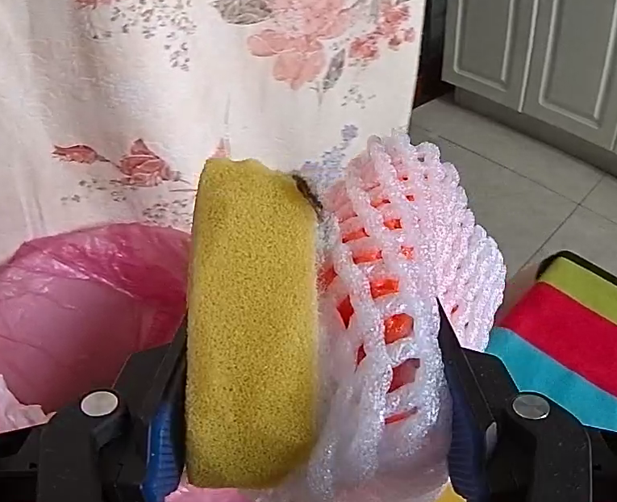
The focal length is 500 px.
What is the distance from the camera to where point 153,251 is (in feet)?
1.227

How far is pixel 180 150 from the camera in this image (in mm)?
355

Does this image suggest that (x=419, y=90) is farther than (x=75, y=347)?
Yes

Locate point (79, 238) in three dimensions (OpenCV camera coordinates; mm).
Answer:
(-181, -6, 366)

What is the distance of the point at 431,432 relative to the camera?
0.090m

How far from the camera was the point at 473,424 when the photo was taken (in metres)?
0.079

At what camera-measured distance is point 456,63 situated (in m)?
1.792

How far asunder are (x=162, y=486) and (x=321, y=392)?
3.6 cm

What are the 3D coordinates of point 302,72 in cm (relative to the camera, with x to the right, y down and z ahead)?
(-0.6, -16.0, 42.8)

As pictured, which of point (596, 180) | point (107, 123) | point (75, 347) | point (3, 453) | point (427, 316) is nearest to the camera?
point (3, 453)

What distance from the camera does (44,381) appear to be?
0.385m

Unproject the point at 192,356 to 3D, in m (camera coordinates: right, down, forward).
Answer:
(-0.022, 0.020, 0.092)

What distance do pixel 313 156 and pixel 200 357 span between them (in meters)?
0.421

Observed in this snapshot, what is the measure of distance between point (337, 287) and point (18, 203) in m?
0.328

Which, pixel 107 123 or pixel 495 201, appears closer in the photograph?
pixel 107 123

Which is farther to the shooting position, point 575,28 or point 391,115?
point 575,28

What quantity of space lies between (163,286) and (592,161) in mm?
1641

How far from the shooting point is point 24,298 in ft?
1.159

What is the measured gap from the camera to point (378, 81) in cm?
50.2

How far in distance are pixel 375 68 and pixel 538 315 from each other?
0.293 meters

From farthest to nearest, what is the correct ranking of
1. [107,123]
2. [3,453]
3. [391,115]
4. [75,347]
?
[391,115] → [75,347] → [107,123] → [3,453]

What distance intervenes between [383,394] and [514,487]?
0.103 ft

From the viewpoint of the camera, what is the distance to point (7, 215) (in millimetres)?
332
